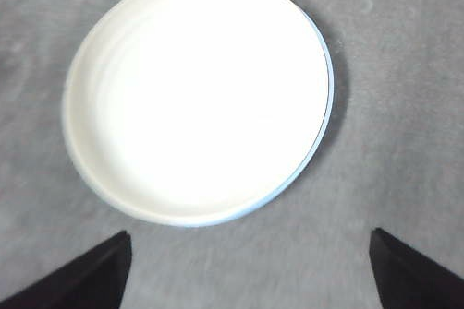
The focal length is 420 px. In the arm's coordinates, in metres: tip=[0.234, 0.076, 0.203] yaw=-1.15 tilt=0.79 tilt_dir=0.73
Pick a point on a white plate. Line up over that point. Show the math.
White plate: pixel (197, 100)
Where the gripper would land: (327, 280)
Offset right in the picture: about -0.096 m
Offset up in the picture: about 0.142 m
Picture right, in the arm's axes = (cos(yaw), sin(yaw)) = (cos(-1.15), sin(-1.15)) = (0.408, -0.913)
Picture up, in the arm's axes = (-sin(yaw), cos(yaw)) = (0.913, 0.408)
Move = offset right * picture right + offset up * picture up = -0.096 * (0.408, -0.913) + 0.142 * (0.913, 0.408) = (0.090, 0.146) m
Target = tip + move = (0.234, 0.076) + (0.090, 0.146) = (0.324, 0.222) m
Distance to move = sqrt(0.090^2 + 0.146^2) = 0.172 m
Lined up to begin with (within 0.02 m)? 0.172 >= 0.02, so no
